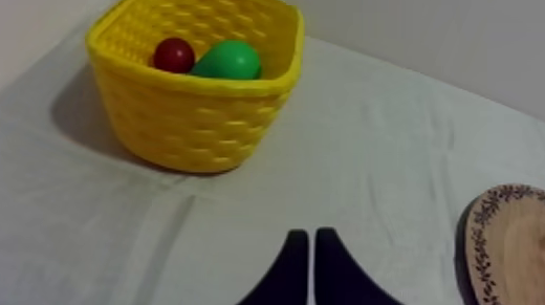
Q1. Distance from the green fruit at pixel (230, 62) to the point at (36, 118)? Roughly is fine.
A1. 23 cm

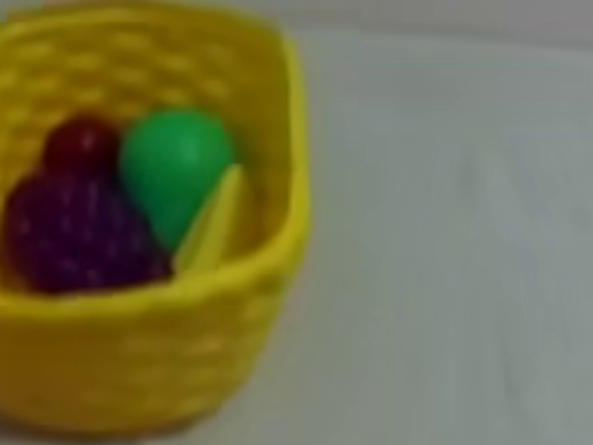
Q2. Distance from the basket at pixel (91, 213) to the point at (9, 350)? Roughly is fine.
A2. 11 cm

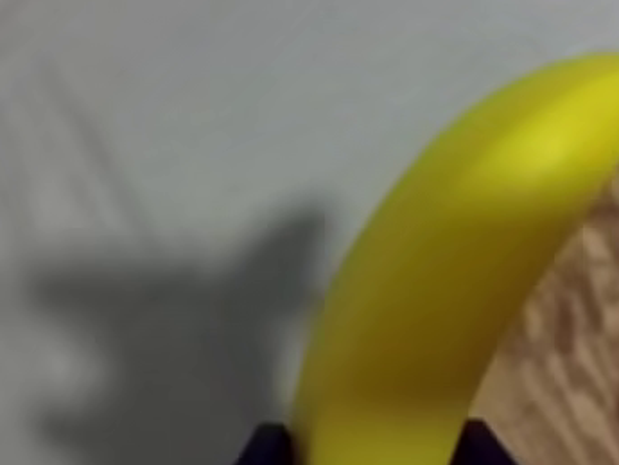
Q3. Distance from the point at (270, 284) to the point at (115, 92)? Roughly is fine.
A3. 15 cm

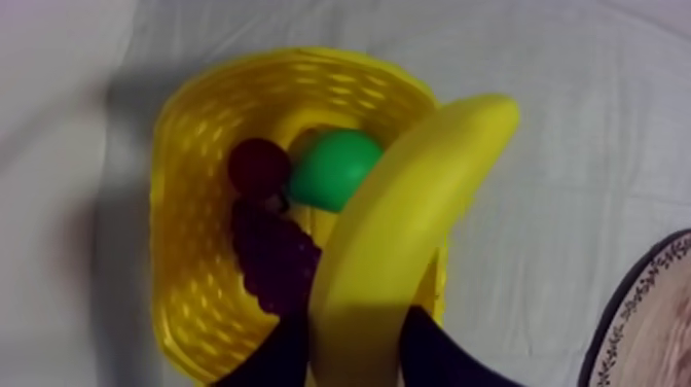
Q4. Distance from the basket at pixel (195, 154) to the small red fruit at pixel (258, 165)? Roughly is fine.
A4. 5 cm

